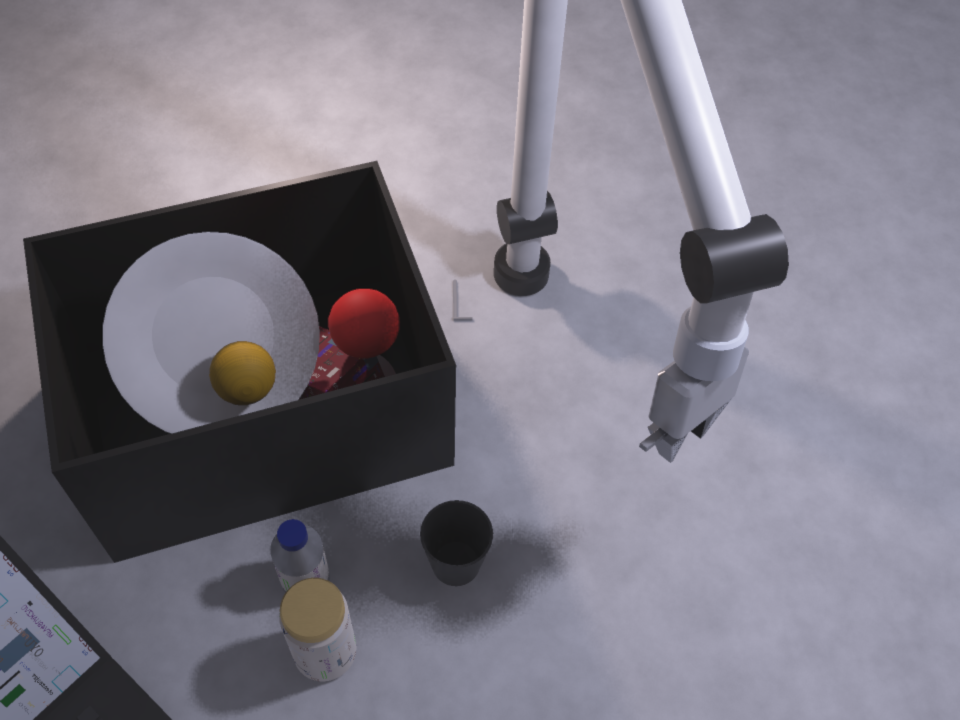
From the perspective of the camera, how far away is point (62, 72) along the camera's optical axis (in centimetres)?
158.7

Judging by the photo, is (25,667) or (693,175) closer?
(693,175)

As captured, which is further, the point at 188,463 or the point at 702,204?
the point at 188,463

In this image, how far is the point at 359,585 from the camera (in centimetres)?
114.3

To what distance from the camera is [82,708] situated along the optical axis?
1.050 meters

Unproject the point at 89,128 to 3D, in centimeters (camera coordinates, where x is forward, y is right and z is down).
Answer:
(152.2, -57.9, -34.3)

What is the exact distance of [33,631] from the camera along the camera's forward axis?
3.317 feet

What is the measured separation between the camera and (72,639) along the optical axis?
1043mm

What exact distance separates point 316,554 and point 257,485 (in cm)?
10.8

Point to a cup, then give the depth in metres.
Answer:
(456, 540), 1.169 metres

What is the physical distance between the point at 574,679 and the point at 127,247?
692 millimetres

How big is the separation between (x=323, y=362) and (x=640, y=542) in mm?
417

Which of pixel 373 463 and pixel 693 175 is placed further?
pixel 373 463

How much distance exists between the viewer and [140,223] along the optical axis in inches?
45.24

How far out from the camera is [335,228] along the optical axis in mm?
1261

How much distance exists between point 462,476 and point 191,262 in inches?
15.59

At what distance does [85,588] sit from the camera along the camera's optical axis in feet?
3.715

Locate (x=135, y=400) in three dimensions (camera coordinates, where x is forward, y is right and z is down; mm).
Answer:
(1094, -367, 43)

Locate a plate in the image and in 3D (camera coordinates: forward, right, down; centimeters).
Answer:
(201, 318), at (111.7, -30.3, -4.5)
